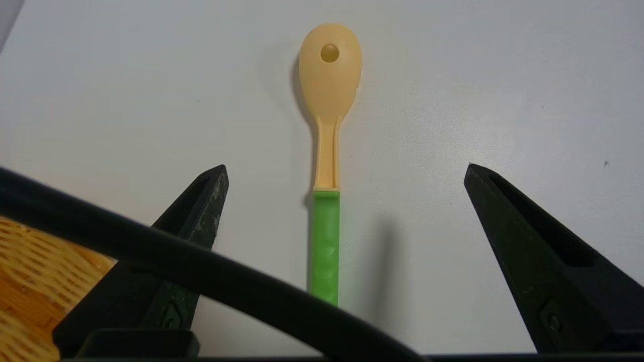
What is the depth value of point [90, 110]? 212 mm
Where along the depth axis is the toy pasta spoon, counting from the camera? 183 mm
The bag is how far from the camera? I don't see the bag anywhere in the frame.
